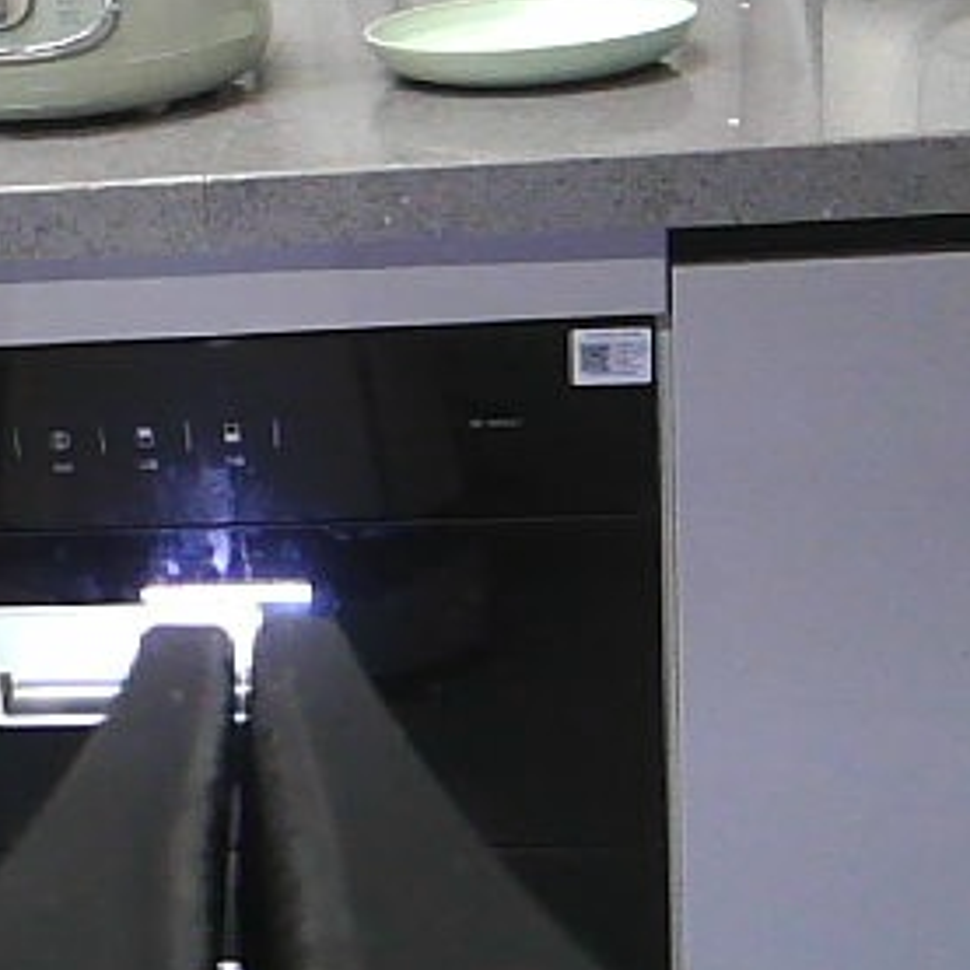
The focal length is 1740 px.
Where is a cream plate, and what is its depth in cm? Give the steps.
Position in the image: (639, 22)
Endpoints: (377, 51), (687, 25)
Size in pixels = √((687 - 377)² + (51 - 25)²) = 311 px
Real size ≈ 17.5 cm
Distance = focal length × real size / size in pixels = 1740 × 17.5 / 311 = 97.9 cm
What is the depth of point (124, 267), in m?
0.892
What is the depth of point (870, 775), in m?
0.943
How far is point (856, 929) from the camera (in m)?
0.977
